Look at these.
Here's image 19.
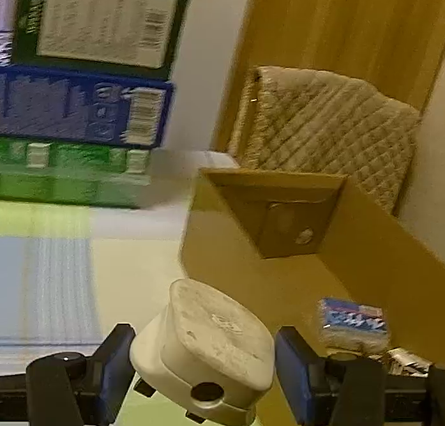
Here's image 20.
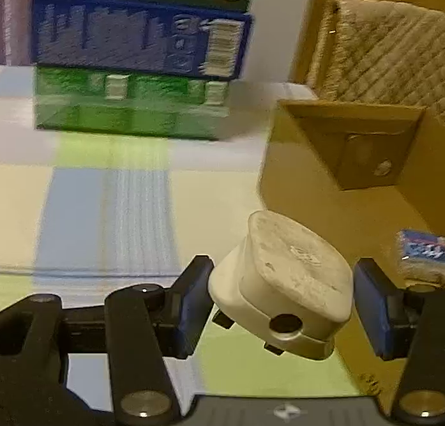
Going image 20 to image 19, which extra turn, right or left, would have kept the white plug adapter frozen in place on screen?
Left
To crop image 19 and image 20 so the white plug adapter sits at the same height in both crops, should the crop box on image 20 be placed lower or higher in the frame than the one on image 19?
Higher
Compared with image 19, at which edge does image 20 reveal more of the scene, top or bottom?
Bottom
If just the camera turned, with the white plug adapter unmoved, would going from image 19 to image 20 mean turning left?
Yes
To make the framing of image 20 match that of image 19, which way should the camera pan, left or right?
Right
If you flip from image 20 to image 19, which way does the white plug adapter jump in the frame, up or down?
Down
